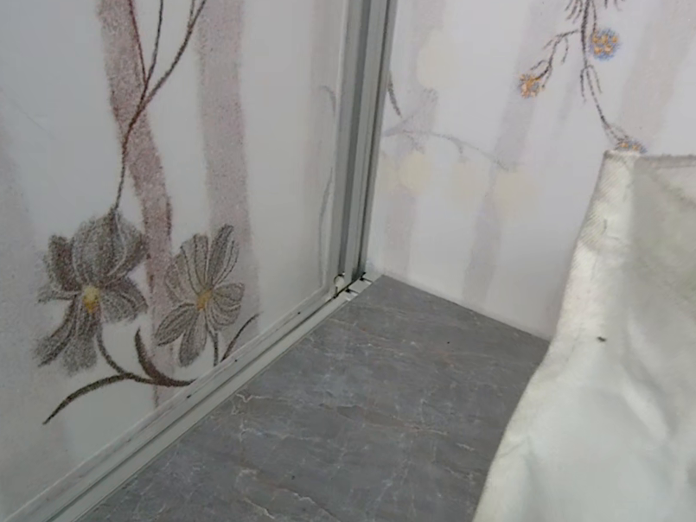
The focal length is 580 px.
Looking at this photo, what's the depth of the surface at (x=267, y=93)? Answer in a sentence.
It's about 47.2 cm away.

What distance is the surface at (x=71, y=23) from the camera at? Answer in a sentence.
It's 31.7 cm away.

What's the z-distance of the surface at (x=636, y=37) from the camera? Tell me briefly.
Roughly 45.8 cm.

